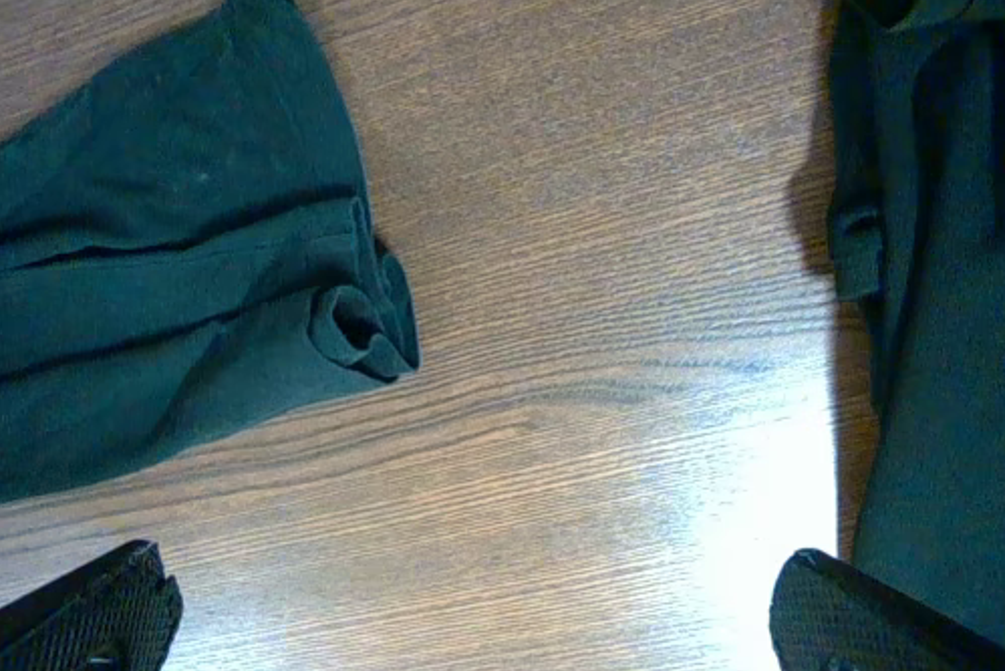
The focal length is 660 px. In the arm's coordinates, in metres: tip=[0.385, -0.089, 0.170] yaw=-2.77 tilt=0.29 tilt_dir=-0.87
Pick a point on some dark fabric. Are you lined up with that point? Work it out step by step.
Dark fabric: pixel (131, 291)
Spot straight below the gripper: (517, 357)
Gap right in the picture: about -0.165 m
Gap up in the picture: about 0.026 m
Picture right, in the arm's axes = (cos(yaw), sin(yaw)) = (cos(-2.77), sin(-2.77)) = (-0.932, -0.363)
Picture up, in the arm's axes = (-sin(yaw), cos(yaw)) = (0.363, -0.932)
Move = gap right * picture right + gap up * picture up = -0.165 * (-0.932, -0.363) + 0.026 * (0.363, -0.932) = (0.163, 0.036) m
Target = tip + move = (0.385, -0.089) + (0.163, 0.036) = (0.548, -0.053) m
Length of the move = sqrt(0.163^2 + 0.036^2) = 0.167 m
Lined up (within 0.02 m)? 0.167 >= 0.02, so no
